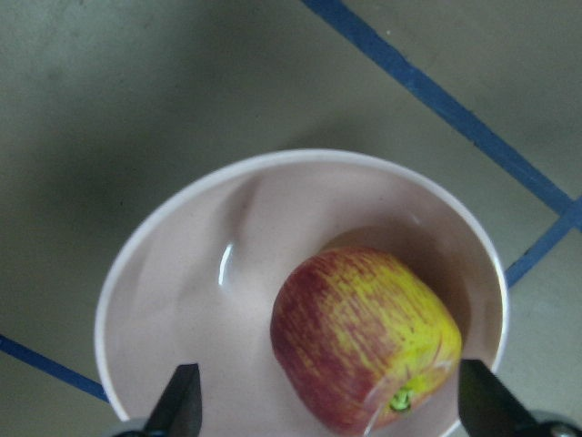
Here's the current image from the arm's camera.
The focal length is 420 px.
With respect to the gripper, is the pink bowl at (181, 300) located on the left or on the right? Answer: Left
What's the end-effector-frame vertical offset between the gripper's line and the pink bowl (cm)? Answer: 1.5 cm up
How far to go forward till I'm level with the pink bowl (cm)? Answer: About 4.0 cm
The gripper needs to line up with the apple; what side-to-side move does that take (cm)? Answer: 1.3 cm to the right
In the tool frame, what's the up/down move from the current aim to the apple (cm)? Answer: 1.5 cm up
